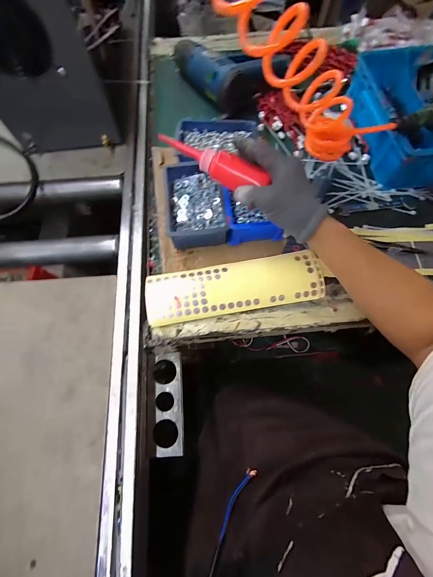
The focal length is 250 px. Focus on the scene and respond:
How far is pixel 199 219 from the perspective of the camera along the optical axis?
40.1 cm

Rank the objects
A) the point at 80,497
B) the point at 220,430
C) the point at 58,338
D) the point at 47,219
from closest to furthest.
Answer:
the point at 80,497 < the point at 58,338 < the point at 220,430 < the point at 47,219

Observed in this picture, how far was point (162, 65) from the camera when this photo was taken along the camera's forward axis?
616 millimetres

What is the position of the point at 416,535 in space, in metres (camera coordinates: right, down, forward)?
(0.118, 0.145, 0.150)

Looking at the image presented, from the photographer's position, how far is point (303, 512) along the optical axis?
32.8 cm

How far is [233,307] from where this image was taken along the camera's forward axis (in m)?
0.38

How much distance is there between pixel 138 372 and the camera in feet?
1.23

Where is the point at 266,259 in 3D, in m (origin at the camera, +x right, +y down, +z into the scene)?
(0.079, -0.046, 0.403)

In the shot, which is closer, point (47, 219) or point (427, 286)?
point (427, 286)

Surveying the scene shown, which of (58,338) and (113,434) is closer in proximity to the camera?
(113,434)

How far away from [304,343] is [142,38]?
0.97 metres

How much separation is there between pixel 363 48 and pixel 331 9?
3.448 ft

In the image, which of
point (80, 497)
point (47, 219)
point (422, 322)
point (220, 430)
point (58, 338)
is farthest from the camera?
point (47, 219)

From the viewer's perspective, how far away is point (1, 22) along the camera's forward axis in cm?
35.5

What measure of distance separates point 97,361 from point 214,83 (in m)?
0.56

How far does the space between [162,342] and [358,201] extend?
1.388 ft

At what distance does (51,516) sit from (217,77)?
74.4cm

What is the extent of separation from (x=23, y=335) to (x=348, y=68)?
840 millimetres

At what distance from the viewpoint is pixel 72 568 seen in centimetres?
29.2

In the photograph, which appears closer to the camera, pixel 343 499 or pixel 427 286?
pixel 427 286

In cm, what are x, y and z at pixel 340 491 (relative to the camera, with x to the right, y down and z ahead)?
(15.9, 26.1, 32.8)

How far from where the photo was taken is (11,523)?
0.31 meters

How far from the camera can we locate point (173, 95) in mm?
564
